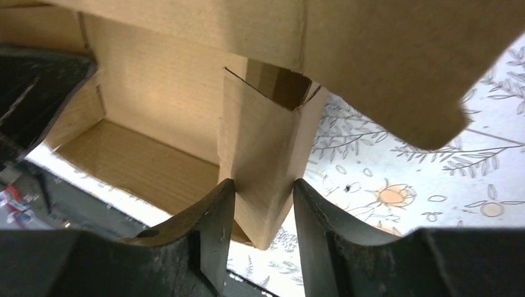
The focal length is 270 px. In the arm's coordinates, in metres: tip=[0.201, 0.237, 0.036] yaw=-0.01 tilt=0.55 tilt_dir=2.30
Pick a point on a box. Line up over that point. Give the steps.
Box: at (143, 120)
Spot straight below the gripper: (263, 184)
Offset right in the image ~ -0.112 m
Offset up in the image ~ 0.013 m
Image right, in the arm's axes = (cos(yaw), sin(yaw)) = (cos(-0.01), sin(-0.01)) = (1.000, -0.010)
Image up, in the arm's axes = (-sin(yaw), cos(yaw)) = (0.010, 1.000)
Move = offset right * image right + offset up * image up = -0.112 * (1.000, -0.010) + 0.013 * (0.010, 1.000) = (-0.112, 0.014) m
Goal = tip + move = (0.201, 0.237) + (-0.112, 0.014) = (0.089, 0.251) m
Length of the move = sqrt((-0.112)**2 + 0.014**2) = 0.113 m
Lined up to begin with (within 0.02 m)? 0.113 >= 0.02, so no
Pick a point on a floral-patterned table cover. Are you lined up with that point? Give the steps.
Floral-patterned table cover: at (407, 188)
Spot straight below the gripper: (263, 184)
Offset right in the image ~ 0.076 m
Offset up in the image ~ -0.005 m
Image right, in the arm's axes = (cos(yaw), sin(yaw)) = (cos(-0.01), sin(-0.01)) = (1.000, -0.010)
Image up, in the arm's axes = (-sin(yaw), cos(yaw)) = (0.010, 1.000)
Move = offset right * image right + offset up * image up = 0.076 * (1.000, -0.010) + (-0.005) * (0.010, 1.000) = (0.076, -0.006) m
Goal = tip + move = (0.201, 0.237) + (0.076, -0.006) = (0.277, 0.231) m
Length of the move = sqrt(0.076**2 + (-0.006)**2) = 0.076 m
Lined up (within 0.02 m)? 0.076 >= 0.02, so no
